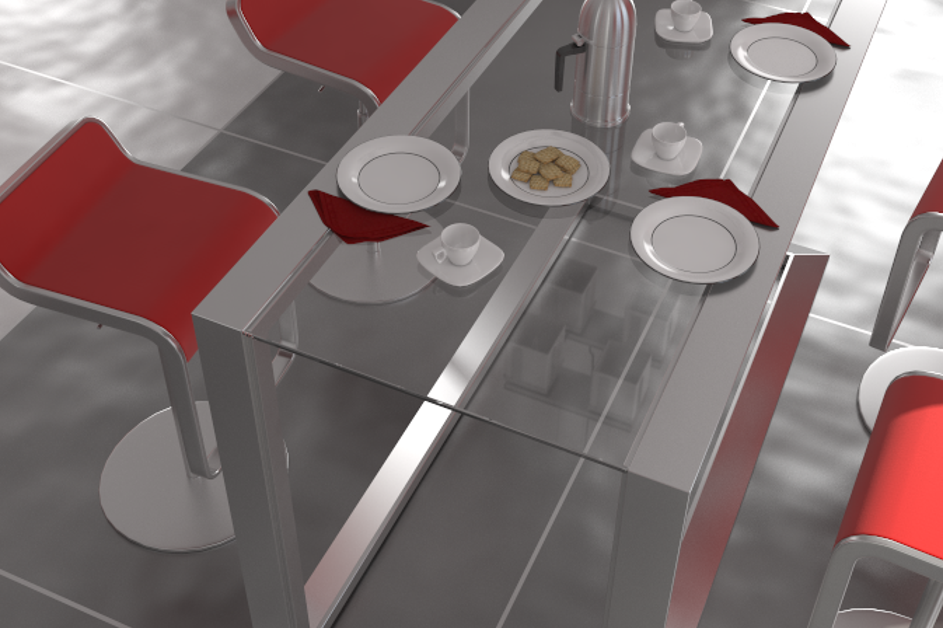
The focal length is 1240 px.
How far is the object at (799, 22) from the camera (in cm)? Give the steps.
Endpoints: (743, 18), (849, 46)
Real size ~ 23.0 cm
Apparent size = sqrt((849 - 743)**2 + (46 - 18)**2) = 110 px
Depth = focal length * real size / apparent size = 1240 * 23.0 / 110 = 259.3 cm
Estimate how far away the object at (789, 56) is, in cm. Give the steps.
Endpoints: (729, 44), (835, 63)
Real size ~ 21.8 cm
Apparent size = sqrt((835 - 729)**2 + (63 - 44)**2) = 108 px
Depth = focal length * real size / apparent size = 1240 * 21.8 / 108 = 250.3 cm
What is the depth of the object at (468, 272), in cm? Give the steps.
Endpoints: (417, 260), (504, 256)
Real size ~ 14.0 cm
Apparent size = sqrt((504 - 417)**2 + (260 - 256)**2) = 87 px
Depth = focal length * real size / apparent size = 1240 * 14.0 / 87 = 199.5 cm
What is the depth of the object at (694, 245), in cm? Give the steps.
Endpoints: (630, 239), (758, 239)
Real size ~ 21.3 cm
Apparent size = 758 - 630 = 128 px
Depth = focal length * real size / apparent size = 1240 * 21.3 / 128 = 206.3 cm
